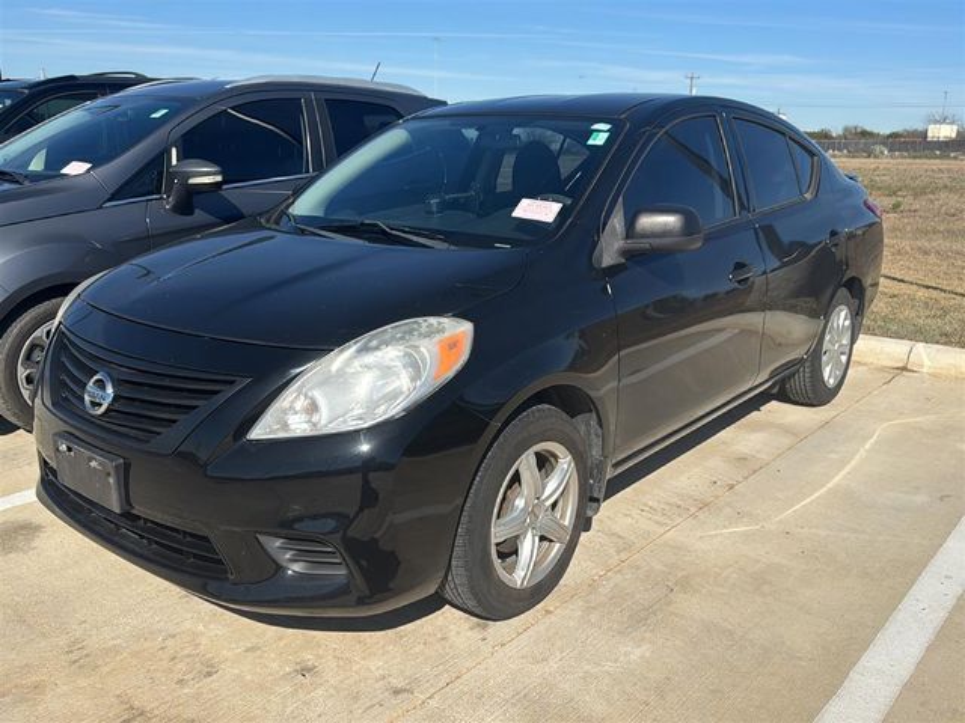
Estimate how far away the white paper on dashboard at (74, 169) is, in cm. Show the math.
Edges: (62, 168), (90, 168)
Actual size ~ 14.9 cm
Size in pixels = 90 - 62 = 28 px
Focal length ~ 900 px
Depth = focal length * actual size / size in pixels = 900 * 14.9 / 28 = 478.9 cm
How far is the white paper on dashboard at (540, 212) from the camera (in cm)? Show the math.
Edges: (515, 207), (559, 212)
Actual size ~ 16.5 cm
Size in pixels = sqrt((559 - 515)**2 + (212 - 207)**2) = 44 px
Depth = focal length * actual size / size in pixels = 900 * 16.5 / 44 = 337.5 cm
